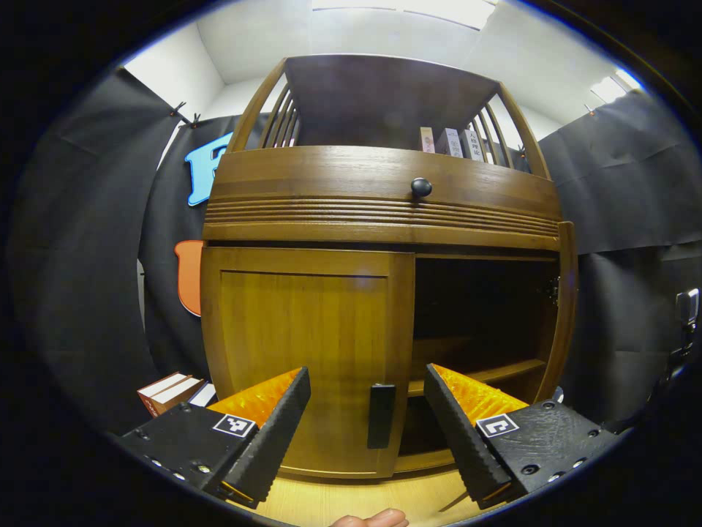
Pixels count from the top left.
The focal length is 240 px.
Is it the spot at pixel 186,262 or the spot at pixel 458,380 that's farther from the camera? Format: JSON
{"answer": "spot at pixel 186,262"}
How far into the scene is the spot at pixel 314,98, counting from the camera, in centimeters? Format: JSON
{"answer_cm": 50.9}
From this vantage point, how far off is the spot at pixel 431,345, in centimeters? Format: JSON
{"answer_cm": 44.3}
What's the distance to the spot at pixel 265,282 from the camera position, in centimeters? Format: JSON
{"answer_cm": 25.3}
Could you work out the distance between the spot at pixel 521,198 and the spot at pixel 458,380, in centimeters? Format: JSON
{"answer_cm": 30.9}
depth from camera for the spot at pixel 521,198
[centimeters] Format: JSON
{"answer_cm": 26.5}
